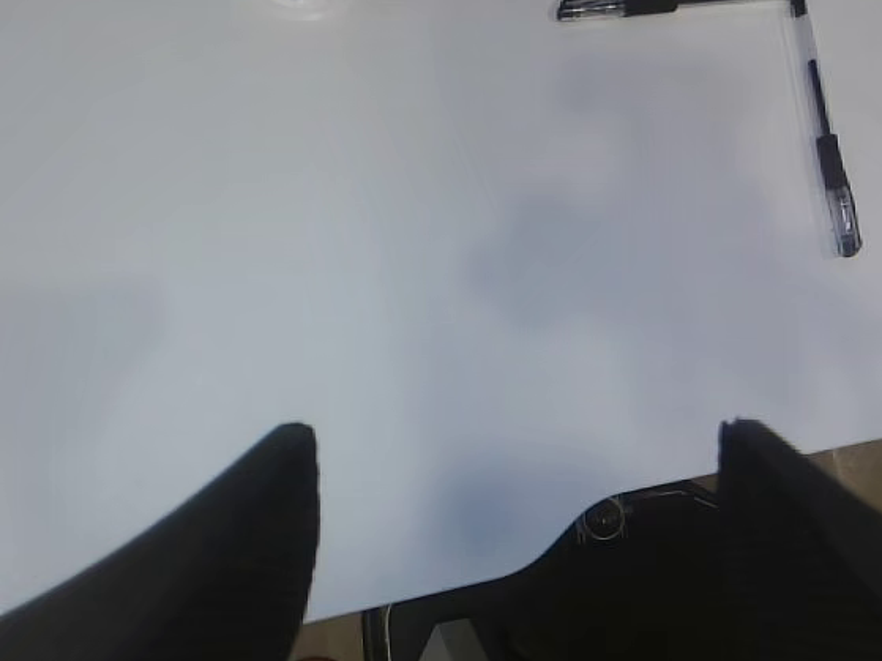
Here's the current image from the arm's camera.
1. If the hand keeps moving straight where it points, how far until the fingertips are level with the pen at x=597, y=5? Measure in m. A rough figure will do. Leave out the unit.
0.34
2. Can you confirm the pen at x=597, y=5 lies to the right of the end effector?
yes
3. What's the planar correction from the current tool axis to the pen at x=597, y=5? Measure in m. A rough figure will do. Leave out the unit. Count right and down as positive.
(0.04, -0.06)
